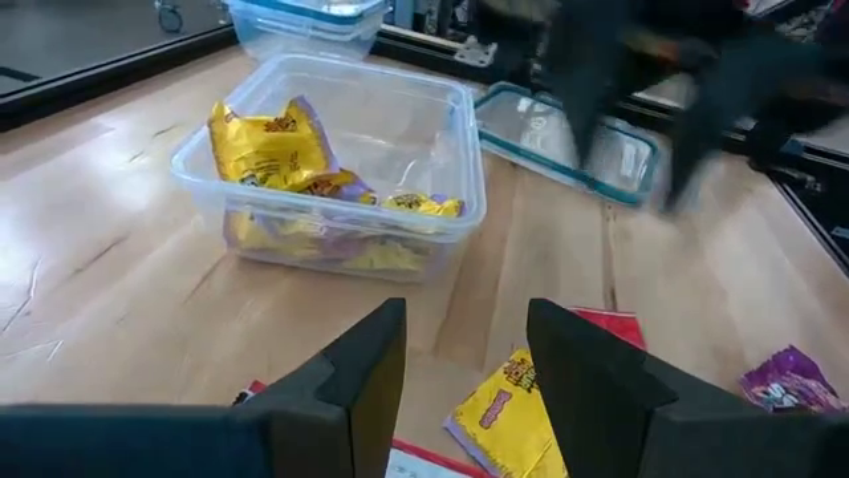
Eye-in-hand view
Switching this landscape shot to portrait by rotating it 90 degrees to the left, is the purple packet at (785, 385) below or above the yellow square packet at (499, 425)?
above
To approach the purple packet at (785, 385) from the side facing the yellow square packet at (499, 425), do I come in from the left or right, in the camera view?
left
